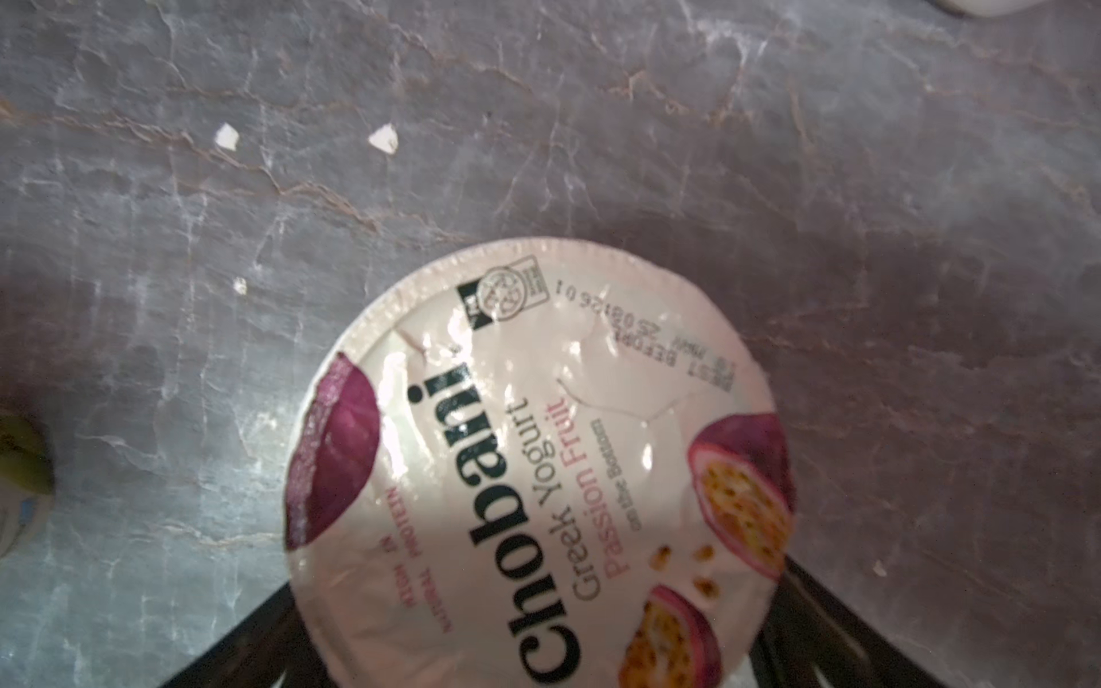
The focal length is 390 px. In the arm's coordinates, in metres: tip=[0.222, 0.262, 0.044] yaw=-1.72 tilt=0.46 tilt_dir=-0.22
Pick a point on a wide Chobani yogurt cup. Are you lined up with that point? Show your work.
Wide Chobani yogurt cup: pixel (537, 446)
Going straight down, the gripper lands at: (545, 557)
Error right in the image ≈ -0.003 m
Error up in the image ≈ 0.033 m
Image right, in the arm's axes = (cos(yaw), sin(yaw)) = (cos(-1.72), sin(-1.72)) = (-0.149, -0.989)
Image up, in the arm's axes = (-sin(yaw), cos(yaw)) = (0.989, -0.149)
Move = error right · image right + error up · image up = -0.003 · (-0.149, -0.989) + 0.033 · (0.989, -0.149) = (0.033, -0.002) m
Target = tip + move = (0.222, 0.262) + (0.033, -0.002) = (0.255, 0.260) m
Length of the move = √(0.033² + (-0.002)²) = 0.033 m
Lined up (within 0.02 m)? 0.033 ≥ 0.02, so no
